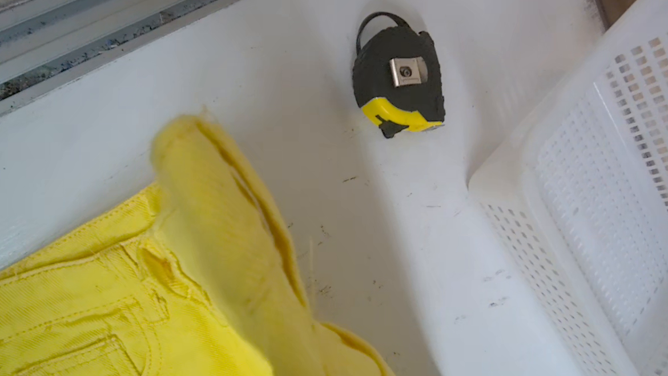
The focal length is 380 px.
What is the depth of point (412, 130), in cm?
30.3
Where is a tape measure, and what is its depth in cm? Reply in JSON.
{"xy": [395, 68], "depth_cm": 27.8}
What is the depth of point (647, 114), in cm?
38.1
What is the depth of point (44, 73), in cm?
24.7
